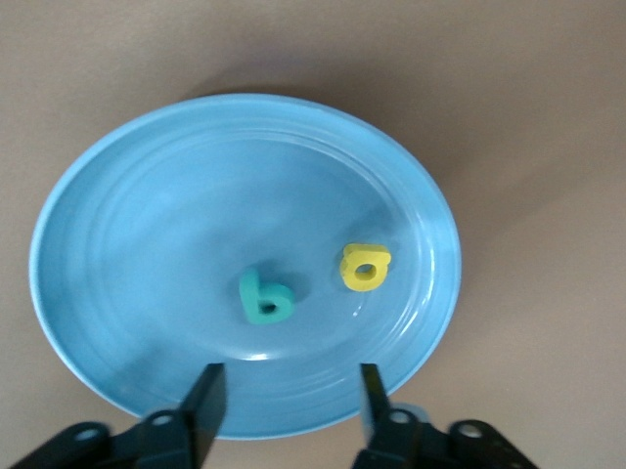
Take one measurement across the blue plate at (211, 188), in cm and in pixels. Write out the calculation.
True span ≈ 18.7 cm
Edge pixels: (42, 211), (450, 317)
Span in the image = sqrt((450 - 42)^2 + (317 - 211)^2) = 422 px
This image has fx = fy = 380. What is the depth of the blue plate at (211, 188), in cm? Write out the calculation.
Distance = focal length * true span / span in the image = 380 * 18.7 / 422 = 16.8 cm
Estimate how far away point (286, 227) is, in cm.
18.3
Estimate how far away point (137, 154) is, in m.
0.15
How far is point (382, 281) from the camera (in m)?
0.19
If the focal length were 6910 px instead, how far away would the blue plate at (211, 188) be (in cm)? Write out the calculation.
Distance = focal length * true span / span in the image = 6910 * 18.7 / 422 = 306.2 cm
